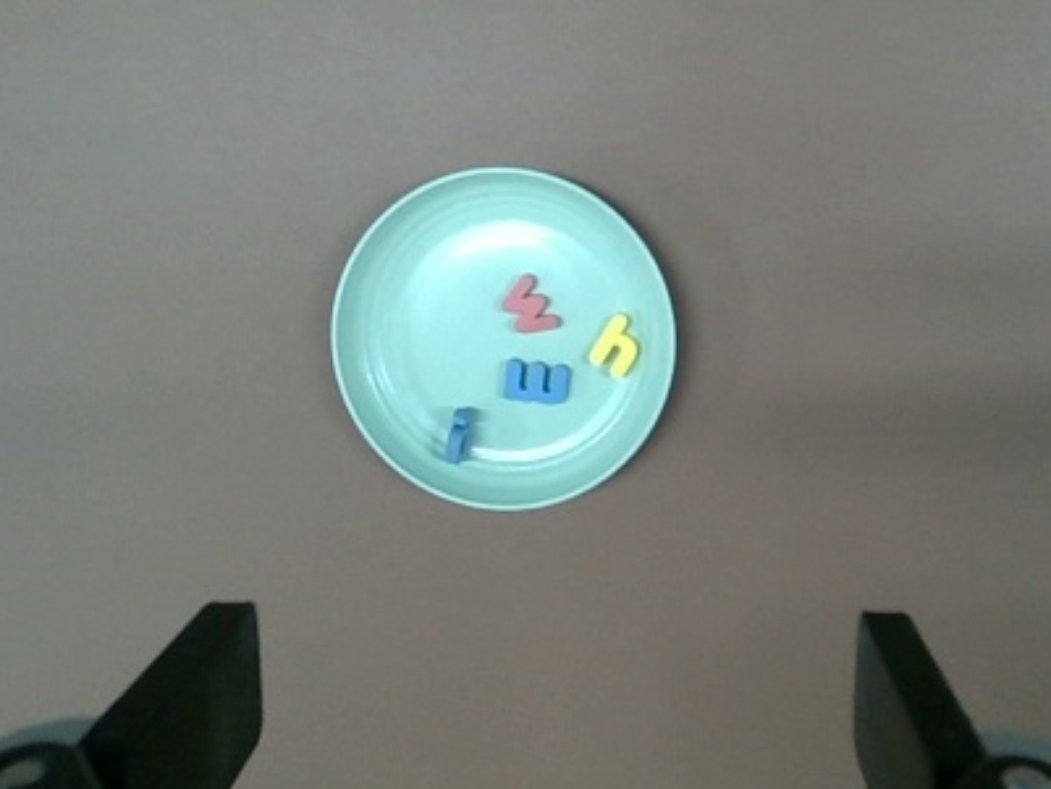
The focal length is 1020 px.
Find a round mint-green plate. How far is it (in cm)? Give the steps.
Location: (439, 307)
Edge pixels: (334, 339), (674, 339)
Size in the image = 674 − 334 = 340 px
Physical size ≈ 19.8 cm
Depth = focal length × physical size / size in the image = 1020 × 19.8 / 340 = 59.4 cm
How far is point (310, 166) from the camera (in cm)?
60.5
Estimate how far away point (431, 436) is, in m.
0.61
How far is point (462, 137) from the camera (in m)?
0.60
